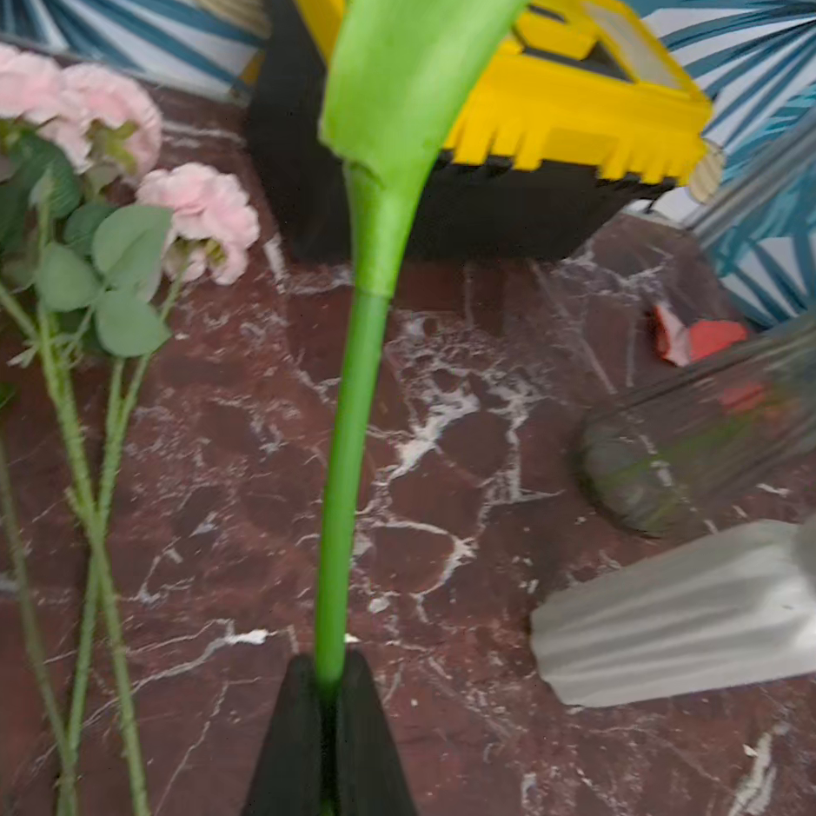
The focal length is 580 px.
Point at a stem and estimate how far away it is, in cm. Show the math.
Position in the image: (365, 341)
Edge pixels: (320, 692), (370, 293)
Size in the image = sqrt((370 - 320)^2 + (692 - 293)^2) = 402 px
Physical size: about 5.4 cm
Distance = focal length * physical size / size in the image = 580 * 5.4 / 402 = 7.8 cm
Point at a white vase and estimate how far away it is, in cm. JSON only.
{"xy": [759, 601], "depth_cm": 25.2}
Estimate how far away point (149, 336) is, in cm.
31.3
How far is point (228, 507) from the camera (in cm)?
32.2
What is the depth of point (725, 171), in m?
0.790
